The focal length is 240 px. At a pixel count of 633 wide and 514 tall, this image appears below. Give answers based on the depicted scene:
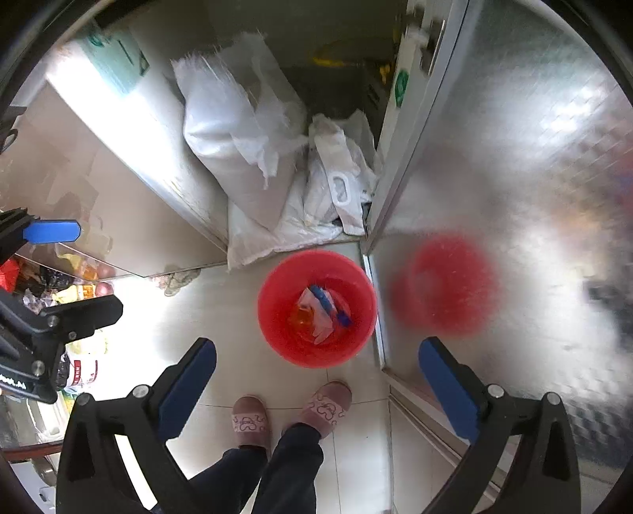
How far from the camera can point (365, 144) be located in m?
0.365

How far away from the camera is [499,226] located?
130 mm

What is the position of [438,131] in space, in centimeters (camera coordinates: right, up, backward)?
(11.1, 12.9, -17.4)

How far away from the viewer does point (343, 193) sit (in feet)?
1.544

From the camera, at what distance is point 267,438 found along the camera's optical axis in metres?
0.544

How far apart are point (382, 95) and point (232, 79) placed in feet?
0.890

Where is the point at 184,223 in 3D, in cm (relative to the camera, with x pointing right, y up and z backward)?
(-25.8, 9.1, -39.9)

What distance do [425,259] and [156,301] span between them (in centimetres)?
81.9

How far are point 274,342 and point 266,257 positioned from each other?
332mm

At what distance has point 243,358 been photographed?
0.638m

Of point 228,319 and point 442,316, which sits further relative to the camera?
point 228,319

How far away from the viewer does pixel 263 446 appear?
0.522 meters

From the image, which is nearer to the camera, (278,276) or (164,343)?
(278,276)

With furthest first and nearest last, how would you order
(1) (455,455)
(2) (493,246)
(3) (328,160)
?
1. (3) (328,160)
2. (1) (455,455)
3. (2) (493,246)

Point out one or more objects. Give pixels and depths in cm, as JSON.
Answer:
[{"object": "trash", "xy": [323, 312], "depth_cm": 62.2}]

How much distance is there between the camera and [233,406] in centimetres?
60.2

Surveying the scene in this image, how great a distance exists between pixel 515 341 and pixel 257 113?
388 millimetres

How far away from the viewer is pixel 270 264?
0.699 m
